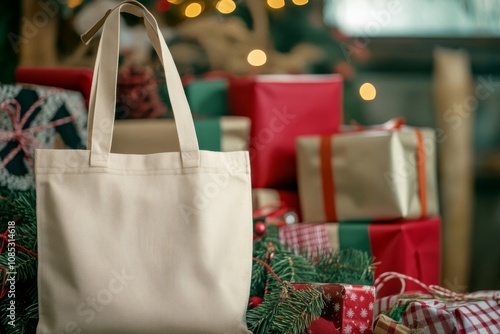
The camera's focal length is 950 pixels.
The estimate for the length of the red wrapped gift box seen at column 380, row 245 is 0.31m.
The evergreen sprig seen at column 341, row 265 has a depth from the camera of 1.65m.
